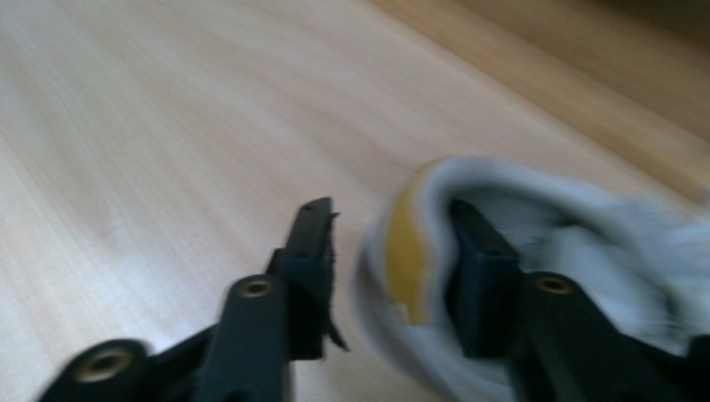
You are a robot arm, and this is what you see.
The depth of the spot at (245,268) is 143 mm.
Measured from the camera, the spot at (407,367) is 125 mm away.
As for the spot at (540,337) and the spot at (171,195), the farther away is the spot at (171,195).
